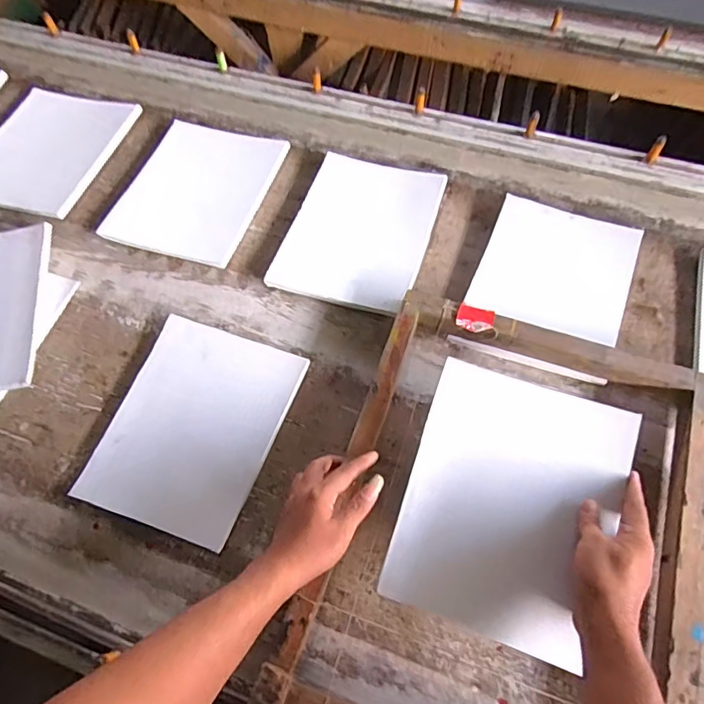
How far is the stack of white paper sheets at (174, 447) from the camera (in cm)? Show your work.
Edges: (234, 334), (143, 524)
Real size ≈ 28.2 cm
Size in the image = √((234 - 143)² + (524 - 334)²) = 211 px
Focal length ≈ 510 px
Depth = focal length × real size / size in the image = 510 × 28.2 / 211 = 68.2 cm
